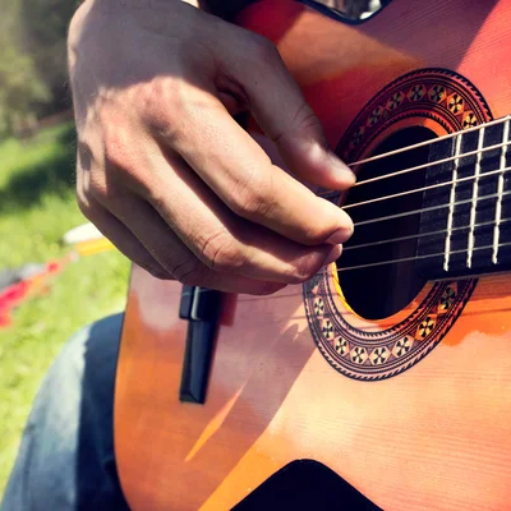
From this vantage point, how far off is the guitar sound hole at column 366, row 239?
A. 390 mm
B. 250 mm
A

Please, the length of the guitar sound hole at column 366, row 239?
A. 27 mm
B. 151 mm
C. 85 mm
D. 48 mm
C

